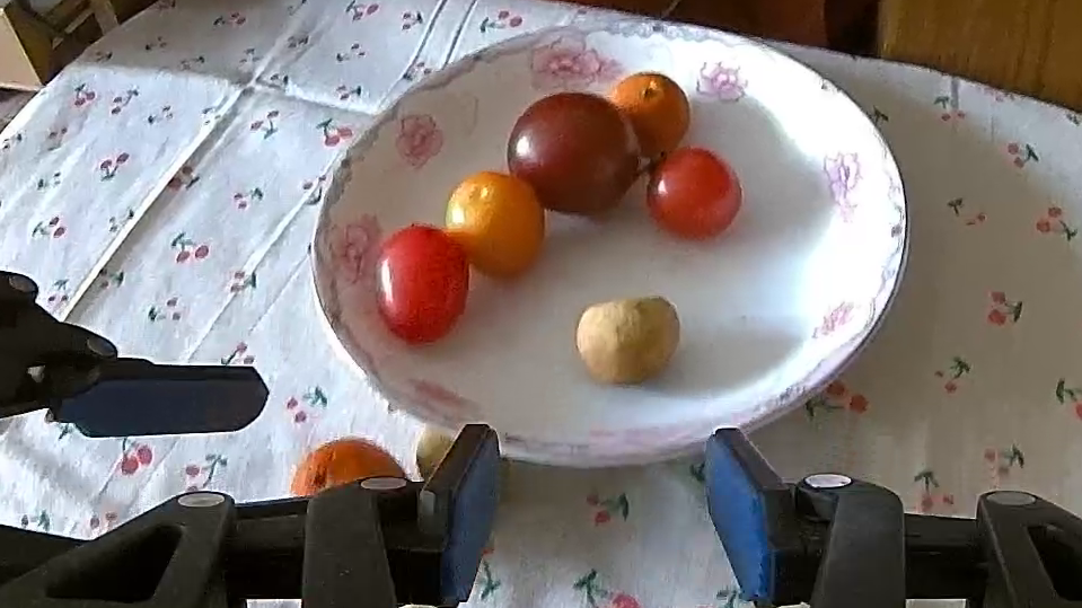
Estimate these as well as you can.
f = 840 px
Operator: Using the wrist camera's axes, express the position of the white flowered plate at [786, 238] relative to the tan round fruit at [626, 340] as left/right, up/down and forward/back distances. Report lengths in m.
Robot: right 0.053 m, up 0.027 m and forward 0.043 m
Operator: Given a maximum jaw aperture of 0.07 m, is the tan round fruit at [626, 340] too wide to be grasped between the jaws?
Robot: no
